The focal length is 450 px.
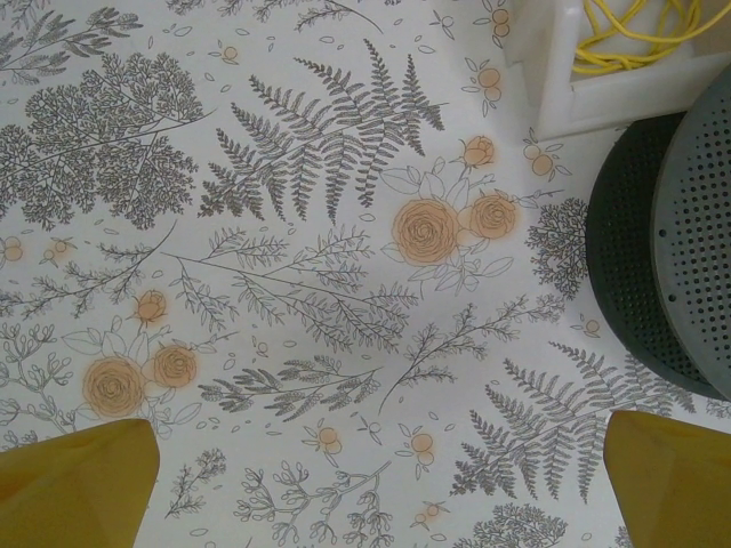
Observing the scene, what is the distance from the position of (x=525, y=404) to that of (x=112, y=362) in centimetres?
25.7

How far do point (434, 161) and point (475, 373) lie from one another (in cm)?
13.1

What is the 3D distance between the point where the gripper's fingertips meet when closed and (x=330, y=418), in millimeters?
189

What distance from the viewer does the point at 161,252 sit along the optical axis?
27.3 centimetres

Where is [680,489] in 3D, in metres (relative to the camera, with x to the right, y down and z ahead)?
(0.051, 0.035, 0.072)

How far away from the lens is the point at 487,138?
267 mm

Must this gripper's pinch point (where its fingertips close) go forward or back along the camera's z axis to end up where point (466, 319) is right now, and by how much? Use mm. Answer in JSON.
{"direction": "forward", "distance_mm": 176}

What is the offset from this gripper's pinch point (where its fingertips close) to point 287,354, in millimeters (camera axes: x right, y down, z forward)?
(-52, 15, 179)

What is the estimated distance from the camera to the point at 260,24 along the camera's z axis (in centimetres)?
26.7

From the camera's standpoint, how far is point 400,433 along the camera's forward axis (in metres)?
0.273

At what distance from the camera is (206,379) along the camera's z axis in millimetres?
274

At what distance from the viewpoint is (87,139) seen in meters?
0.271

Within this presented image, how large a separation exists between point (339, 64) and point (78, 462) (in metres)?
0.252

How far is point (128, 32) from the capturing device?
0.882ft

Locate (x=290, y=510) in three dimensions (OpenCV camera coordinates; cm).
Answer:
(-4.9, 14.7, 27.6)

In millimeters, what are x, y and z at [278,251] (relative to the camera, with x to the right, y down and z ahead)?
(-56, -14, 271)

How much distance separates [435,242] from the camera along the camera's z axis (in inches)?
10.59

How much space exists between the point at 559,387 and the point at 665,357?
0.206 ft

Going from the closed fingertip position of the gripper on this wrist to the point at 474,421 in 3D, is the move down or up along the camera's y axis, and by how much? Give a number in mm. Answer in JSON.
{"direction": "down", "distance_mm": 56}

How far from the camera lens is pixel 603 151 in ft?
0.870

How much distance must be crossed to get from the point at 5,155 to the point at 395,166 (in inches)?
9.51

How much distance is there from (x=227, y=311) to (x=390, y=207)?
11.8 centimetres
